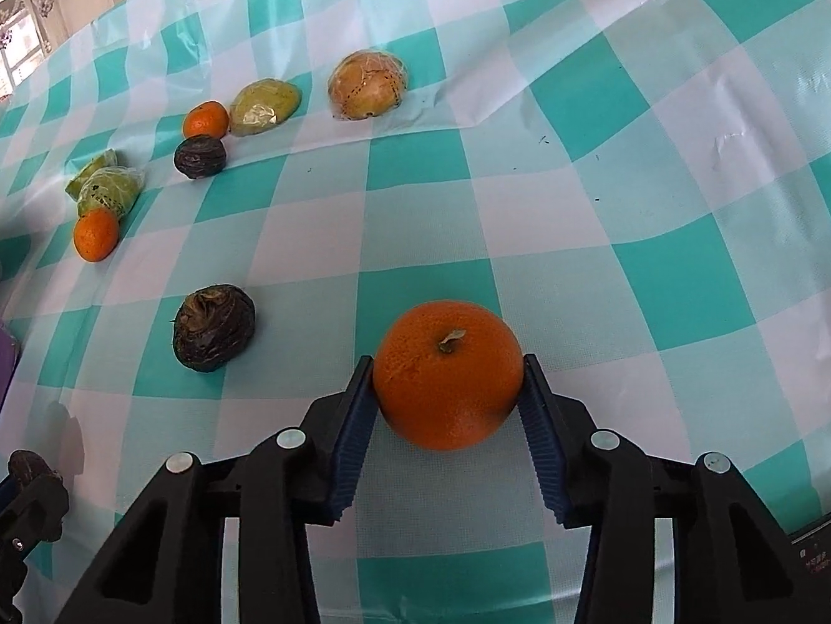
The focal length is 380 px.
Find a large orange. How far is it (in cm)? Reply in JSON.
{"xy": [448, 384], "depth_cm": 9.4}
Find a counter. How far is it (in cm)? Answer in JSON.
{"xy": [724, 120], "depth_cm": 12.5}
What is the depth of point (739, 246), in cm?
13.8
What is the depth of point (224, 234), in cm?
18.8
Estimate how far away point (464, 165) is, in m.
0.209
